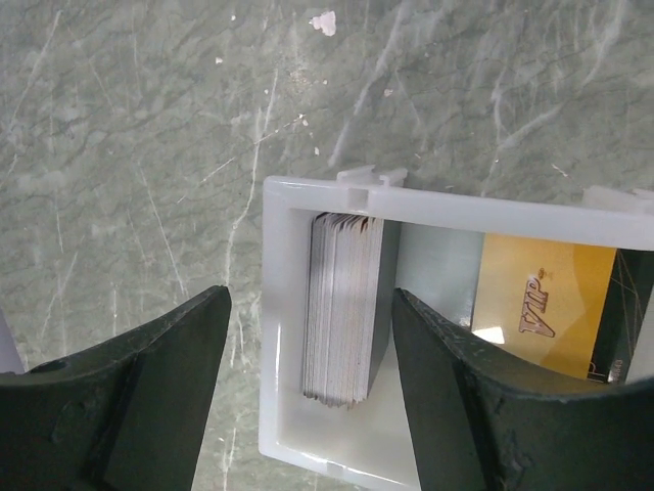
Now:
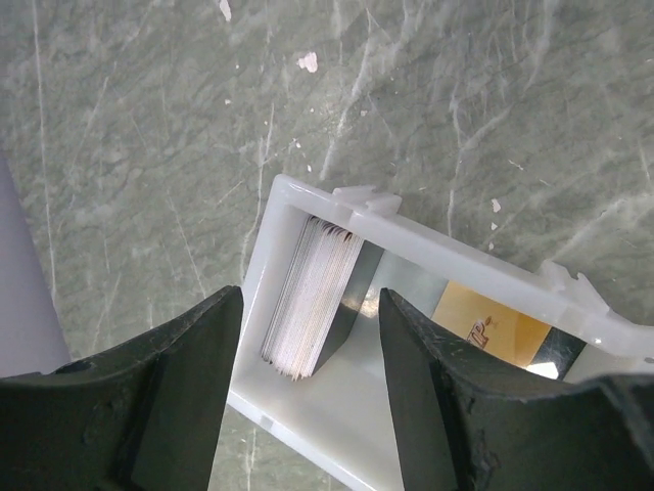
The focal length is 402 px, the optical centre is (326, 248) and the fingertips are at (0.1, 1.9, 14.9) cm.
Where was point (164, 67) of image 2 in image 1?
[136, 7]
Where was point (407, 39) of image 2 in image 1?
[450, 8]
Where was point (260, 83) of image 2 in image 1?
[261, 42]
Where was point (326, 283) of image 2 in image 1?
[354, 286]
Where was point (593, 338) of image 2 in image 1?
out of view
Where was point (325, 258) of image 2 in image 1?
[345, 259]
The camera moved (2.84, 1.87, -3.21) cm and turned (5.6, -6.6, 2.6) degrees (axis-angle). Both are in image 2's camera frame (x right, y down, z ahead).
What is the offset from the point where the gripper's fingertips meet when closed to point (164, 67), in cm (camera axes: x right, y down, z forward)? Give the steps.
Same point in image 1: (136, 7)
Lens distortion: small
Corrected for the turn = (136, 7) rotated by (-5.6, 6.6, -2.6) degrees = (189, 74)
Disparity in x = 189 − 164 = 25 px
Pixels from centre = 189 − 326 = -137 px
Depth = (focal length × move right − pixels from centre × move ahead) ÷ disparity = (402 × 2.84 − (-137) × (-3.21)) ÷ 25 = (1141.68 − 439.77) ÷ 25 = 701.91 ÷ 25 = 28.1 cm
Right of the camera ≈ -11.4 cm
Down from the camera ≈ -12.8 cm
From the fingertips = (right, down, depth) − fingertips = (-11.4, -12.8, 28.1) − (0.1, 1.9, 14.9) = (-11.5, -14.7, 13.2) cm
Is that point where the fingertips would close? no
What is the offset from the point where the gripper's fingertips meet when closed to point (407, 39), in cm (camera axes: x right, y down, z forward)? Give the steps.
Same point in image 1: (450, 8)
Lens distortion: small
Corrected for the turn = (450, 8) rotated by (-5.6, 6.6, -2.6) degrees = (484, 44)
Disparity in x = 484 − 407 = 77 px
Pixels from centre = 484 − 326 = 158 px
Depth = (focal length × move right − pixels from centre × move ahead) ÷ disparity = (402 × 2.84 − 158 × (-3.21)) ÷ 77 = (1141.68 − (-507.18)) ÷ 77 = 1648.86 ÷ 77 = 21.4 cm
Right of the camera = (x − centre x) × depth ÷ focal length = (407 − 326) × 21.4 ÷ 402 = 4.3 cm
Down from the camera = (y − centre y) × depth ÷ focal length = (39 − 248) × 21.4 ÷ 402 = -11.1 cm
From the fingertips = (right, down, depth) − fingertips = (4.3, -11.1, 21.4) − (0.1, 1.9, 14.9) = (4.2, -13.0, 6.5) cm
Is that point where the fingertips would close? no
